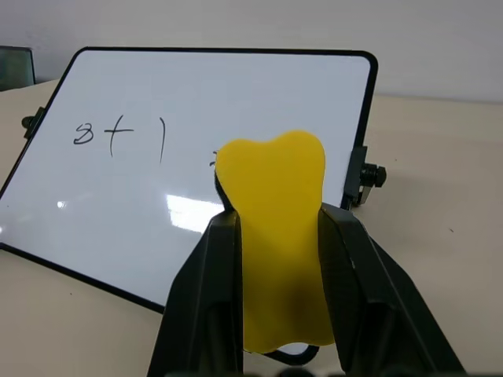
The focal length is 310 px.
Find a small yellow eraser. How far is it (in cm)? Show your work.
Position in the image: (271, 180)
Endpoints: (267, 141), (294, 342)
Apparent size = √((294 - 267)² + (342 - 141)²) = 203 px
Actual size ≈ 6.2 cm
Distance from the camera = focal length × actual size / apparent size = 310 × 6.2 / 203 = 9.5 cm
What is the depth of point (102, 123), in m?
0.262
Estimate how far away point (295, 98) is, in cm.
21.9
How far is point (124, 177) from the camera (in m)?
0.236
